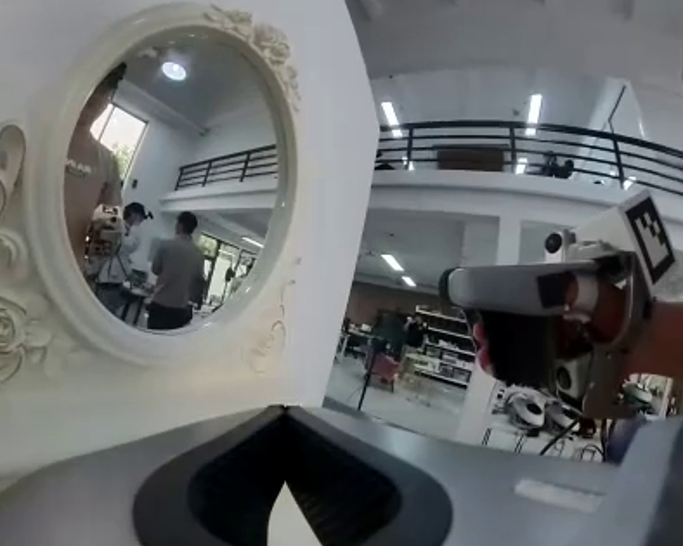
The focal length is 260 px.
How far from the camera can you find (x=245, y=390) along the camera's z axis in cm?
53.6

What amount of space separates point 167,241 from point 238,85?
1.171ft

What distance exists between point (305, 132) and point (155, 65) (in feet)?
1.241

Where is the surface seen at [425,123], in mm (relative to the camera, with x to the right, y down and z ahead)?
(1151, -1925, 3222)

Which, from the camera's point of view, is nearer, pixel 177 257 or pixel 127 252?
pixel 127 252

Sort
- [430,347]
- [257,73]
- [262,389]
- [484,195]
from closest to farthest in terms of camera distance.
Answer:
1. [257,73]
2. [262,389]
3. [484,195]
4. [430,347]

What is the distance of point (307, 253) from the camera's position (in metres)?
0.698

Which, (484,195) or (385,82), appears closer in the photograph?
(484,195)

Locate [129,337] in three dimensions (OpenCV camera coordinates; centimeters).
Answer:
(-29.4, 9.0, 28.2)

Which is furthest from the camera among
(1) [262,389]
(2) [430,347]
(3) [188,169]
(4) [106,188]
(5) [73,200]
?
(2) [430,347]

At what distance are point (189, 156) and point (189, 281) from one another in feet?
0.751

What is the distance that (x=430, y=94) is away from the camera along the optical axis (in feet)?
13.739

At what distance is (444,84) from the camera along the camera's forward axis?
394.1cm

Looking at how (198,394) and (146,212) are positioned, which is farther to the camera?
(198,394)

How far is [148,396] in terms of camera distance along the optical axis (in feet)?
1.061

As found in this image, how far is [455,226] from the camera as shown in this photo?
3318 millimetres

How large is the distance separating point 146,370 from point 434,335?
563.3 centimetres

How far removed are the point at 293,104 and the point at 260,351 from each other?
1.886ft

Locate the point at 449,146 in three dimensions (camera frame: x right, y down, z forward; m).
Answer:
(1.418, -1.594, 3.186)

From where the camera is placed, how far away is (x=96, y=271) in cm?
25.5

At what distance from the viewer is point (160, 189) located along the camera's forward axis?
13.59 inches

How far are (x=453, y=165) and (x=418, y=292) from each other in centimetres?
288.3

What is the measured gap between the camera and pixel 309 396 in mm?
897
